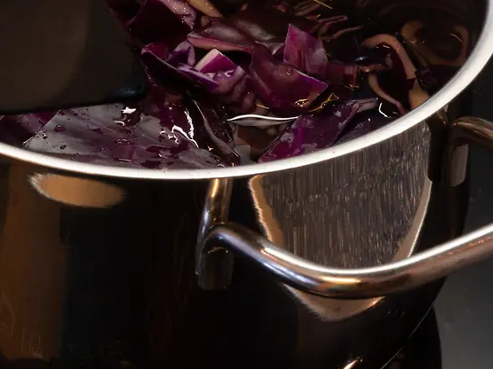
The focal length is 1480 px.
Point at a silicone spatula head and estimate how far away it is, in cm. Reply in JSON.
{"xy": [12, 6], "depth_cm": 42.3}
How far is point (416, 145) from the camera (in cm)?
34.4
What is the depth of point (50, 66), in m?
0.427
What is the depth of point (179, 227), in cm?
33.0
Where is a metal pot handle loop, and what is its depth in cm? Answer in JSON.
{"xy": [434, 255], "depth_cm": 32.2}
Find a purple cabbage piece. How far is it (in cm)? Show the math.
Pixel: (315, 129)
Edges: (258, 160), (375, 98)
Apparent span = sqrt((375 - 258)^2 + (160 - 98)^2) = 132 px
True span: about 3.9 cm
Distance = focal length * true span / apparent span = 1480 * 3.9 / 132 = 43.7 cm
